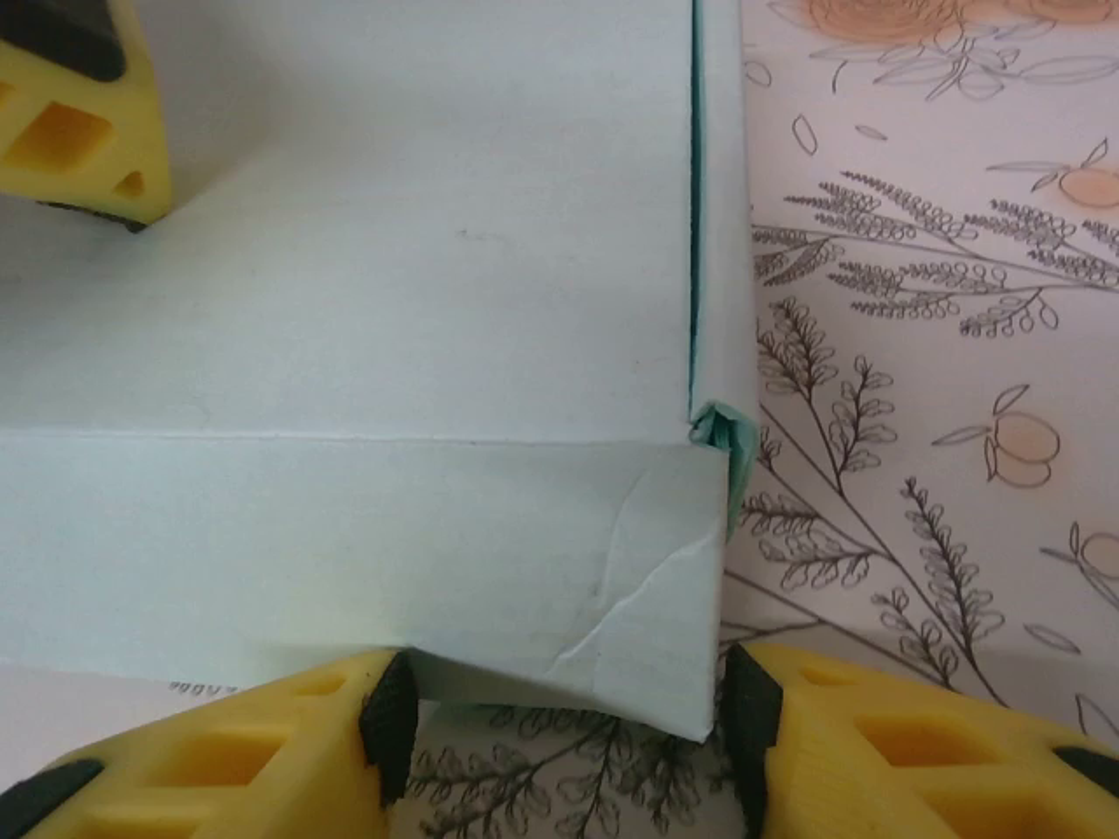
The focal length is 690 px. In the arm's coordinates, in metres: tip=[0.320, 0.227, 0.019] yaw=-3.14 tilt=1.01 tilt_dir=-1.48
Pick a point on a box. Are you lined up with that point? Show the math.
Box: at (413, 385)
Going straight down, the gripper lands at: (573, 679)
Offset right in the image ≈ -0.012 m
Offset up in the image ≈ 0.025 m
Image right, in the arm's axes = (cos(yaw), sin(yaw)) = (cos(-3.14), sin(-3.14)) = (-1.000, -0.002)
Image up, in the arm's axes = (-sin(yaw), cos(yaw)) = (0.002, -1.000)
Move = offset right · image right + offset up · image up = -0.012 · (-1.000, -0.002) + 0.025 · (0.002, -1.000) = (0.012, -0.025) m
New position = tip + move = (0.320, 0.227) + (0.012, -0.025) = (0.332, 0.202) m
Length of the move = √(0.012² + (-0.025)²) = 0.028 m
Lined up (within 0.02 m)? 0.028 ≥ 0.02, so no
